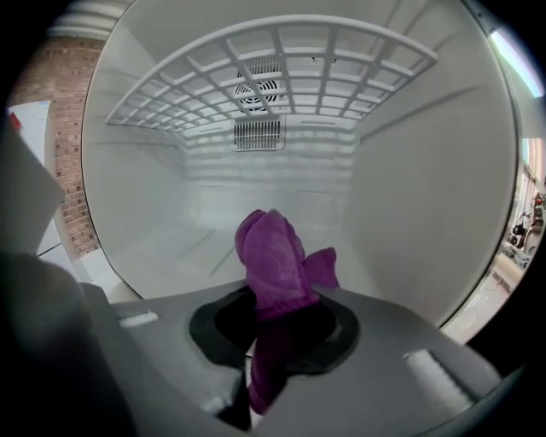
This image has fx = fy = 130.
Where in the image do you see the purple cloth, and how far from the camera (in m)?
x=274, y=257, 0.086 m

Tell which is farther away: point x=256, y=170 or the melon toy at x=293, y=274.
not in frame

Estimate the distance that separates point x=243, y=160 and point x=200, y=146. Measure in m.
0.106

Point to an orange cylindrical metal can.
no orange cylindrical metal can in view

